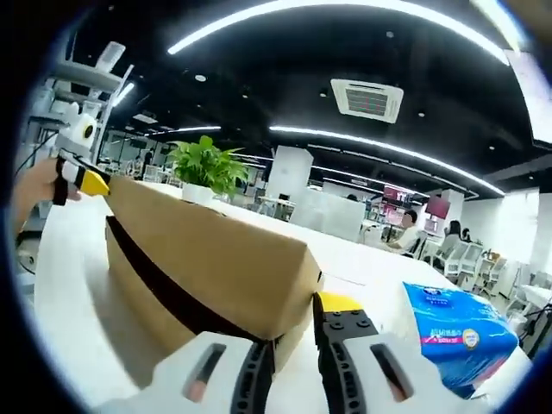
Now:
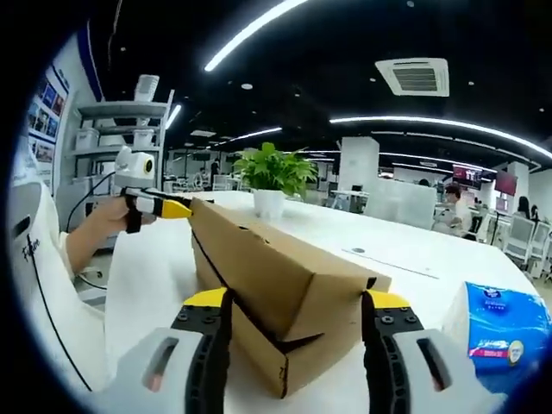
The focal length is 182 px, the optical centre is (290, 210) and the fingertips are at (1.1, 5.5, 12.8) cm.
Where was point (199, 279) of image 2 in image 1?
[113, 277]
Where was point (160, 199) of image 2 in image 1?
[84, 169]
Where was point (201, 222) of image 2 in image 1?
[127, 202]
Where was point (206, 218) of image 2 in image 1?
[134, 197]
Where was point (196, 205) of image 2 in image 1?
[118, 181]
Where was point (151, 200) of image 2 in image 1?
[76, 167]
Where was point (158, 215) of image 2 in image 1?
[78, 187]
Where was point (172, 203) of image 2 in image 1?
[93, 176]
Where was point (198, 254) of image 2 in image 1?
[113, 246]
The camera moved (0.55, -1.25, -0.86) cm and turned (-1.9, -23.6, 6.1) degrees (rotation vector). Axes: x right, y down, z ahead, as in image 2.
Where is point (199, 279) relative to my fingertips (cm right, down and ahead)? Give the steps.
Same point in image 1: (113, 277)
Lens distortion: too large to triangulate
Depth by eye ≈ 28.3 cm
Right of the camera ≈ -16.6 cm
Down from the camera ≈ 12.7 cm
From the fingertips = (right, down, depth) − fingertips = (-16.6, 12.7, 28.3) − (1.1, 5.5, 12.8) = (-17.7, 7.2, 15.5) cm
Between the fingers? no
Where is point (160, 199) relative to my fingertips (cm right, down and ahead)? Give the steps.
Same point in image 1: (84, 169)
Lens distortion: too large to triangulate
Depth by eye ≈ 22.1 cm
Right of the camera ≈ -19.5 cm
Down from the camera ≈ -1.6 cm
From the fingertips = (right, down, depth) − fingertips = (-19.5, -1.6, 22.1) − (1.1, 5.5, 12.8) = (-20.6, -7.1, 9.3) cm
Between the fingers? no
